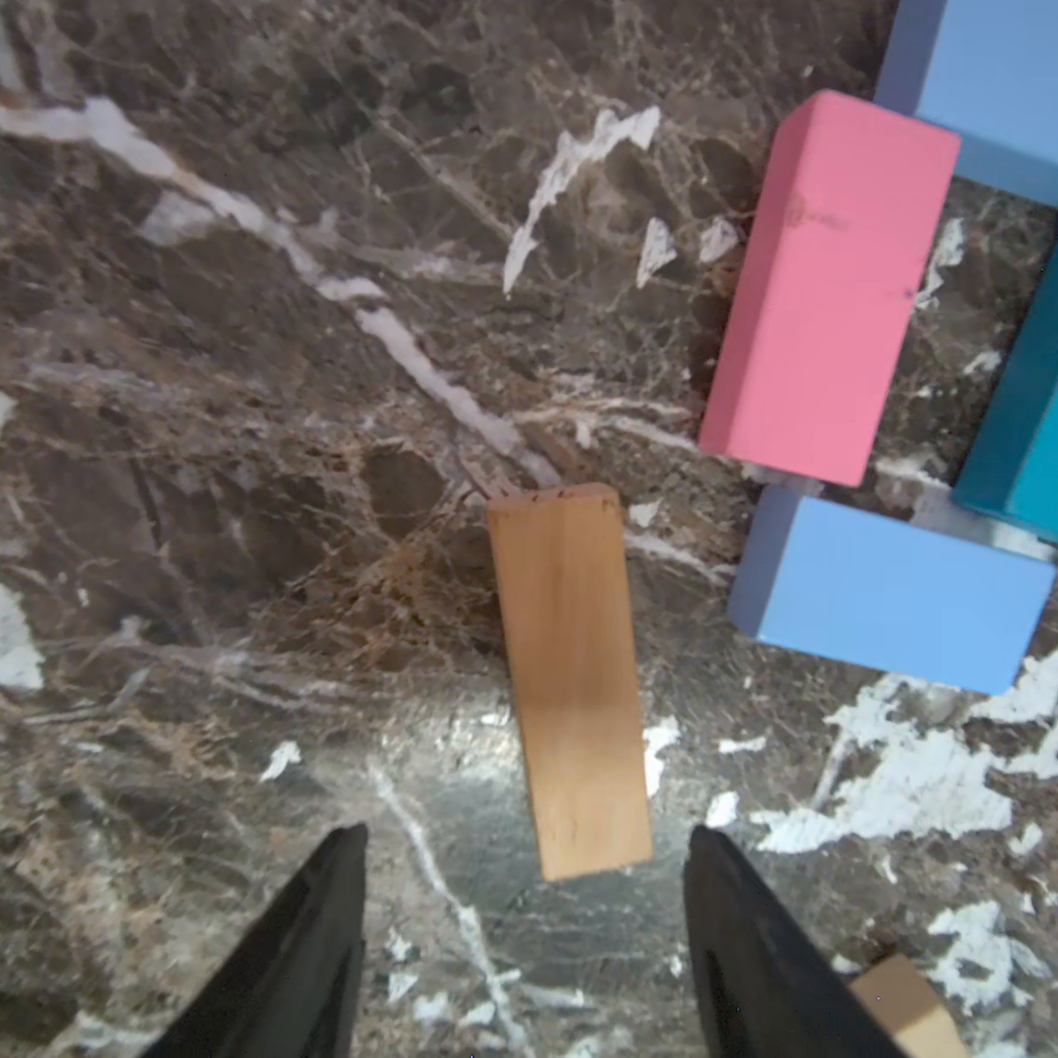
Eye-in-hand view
distance camera to the marble table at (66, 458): 11.2 cm
the tan brick major axis length: 7.6 cm
the tan brick - width: 2.5 cm
